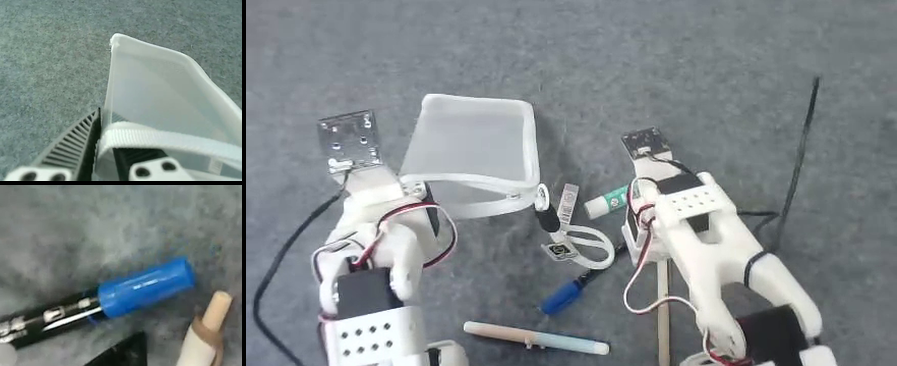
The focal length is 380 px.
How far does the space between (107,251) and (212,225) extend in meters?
0.033

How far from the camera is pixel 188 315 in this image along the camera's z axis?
12.0cm

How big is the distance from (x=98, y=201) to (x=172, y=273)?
3.0 cm

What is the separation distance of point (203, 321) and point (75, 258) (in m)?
0.044

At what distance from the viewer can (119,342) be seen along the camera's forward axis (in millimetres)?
126

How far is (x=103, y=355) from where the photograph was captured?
11.8 centimetres

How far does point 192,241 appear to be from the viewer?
112 millimetres

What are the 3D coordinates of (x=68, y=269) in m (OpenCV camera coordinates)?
(-0.016, -0.002, 0.122)

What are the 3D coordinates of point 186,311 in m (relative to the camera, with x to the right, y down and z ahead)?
(0.021, 0.011, 0.120)

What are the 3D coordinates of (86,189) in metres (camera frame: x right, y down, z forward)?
(-0.010, -0.025, 0.112)

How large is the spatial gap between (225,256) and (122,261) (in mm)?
32

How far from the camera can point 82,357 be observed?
0.133 m

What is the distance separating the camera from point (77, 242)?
11.8 centimetres

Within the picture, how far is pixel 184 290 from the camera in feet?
0.384

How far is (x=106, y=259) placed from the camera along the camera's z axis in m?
0.119

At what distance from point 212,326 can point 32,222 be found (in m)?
0.063

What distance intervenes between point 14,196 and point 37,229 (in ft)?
0.036

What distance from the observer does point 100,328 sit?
127 mm
